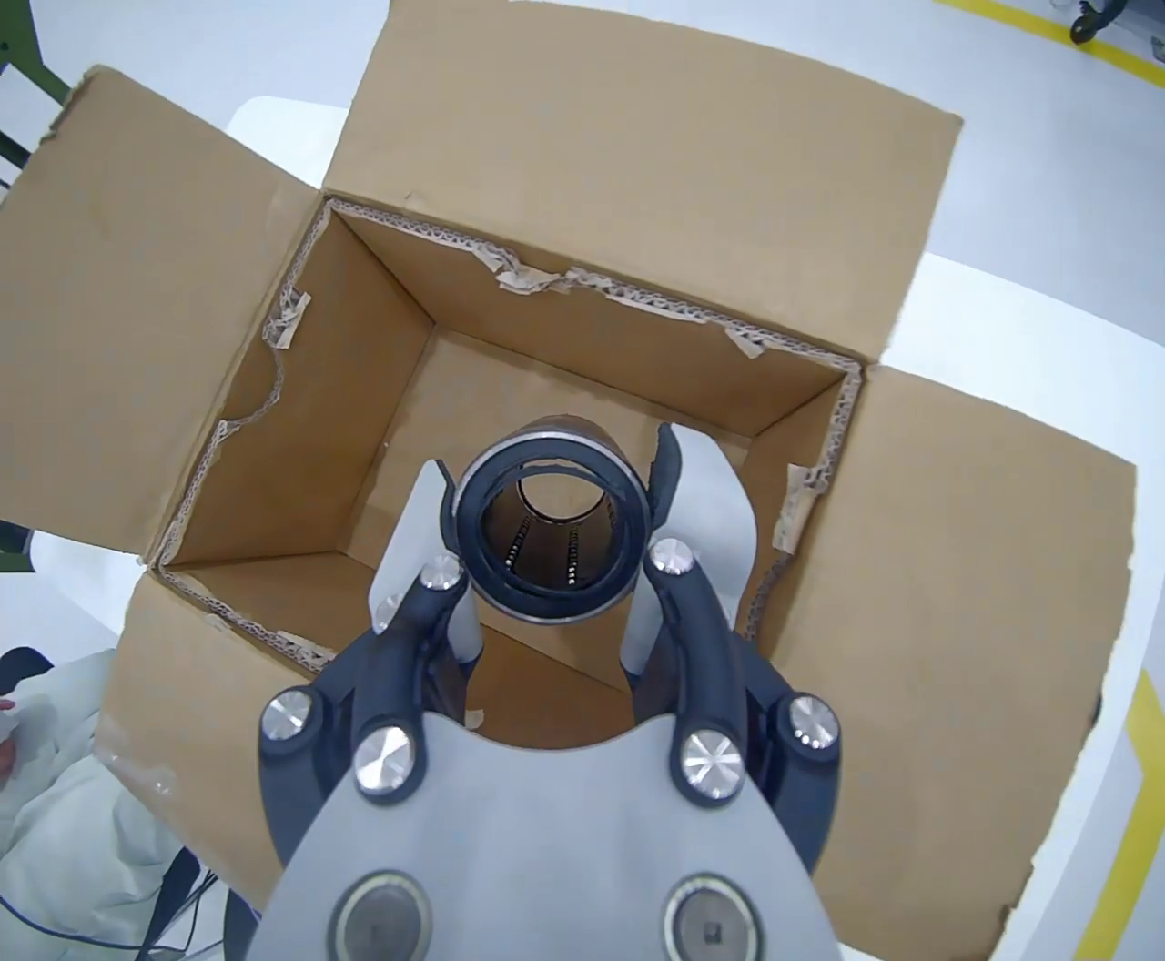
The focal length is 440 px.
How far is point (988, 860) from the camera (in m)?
0.145
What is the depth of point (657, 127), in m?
0.203
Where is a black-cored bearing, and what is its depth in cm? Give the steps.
Location: (543, 569)
Opposite edges: (502, 439), (603, 610)
Apparent span = √((603 - 502)² + (610 - 439)²) = 199 px
Physical span ≈ 4.6 cm
Depth = focal length × physical span / apparent span = 440 × 4.6 / 199 = 10.2 cm
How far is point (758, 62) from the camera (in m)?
0.194
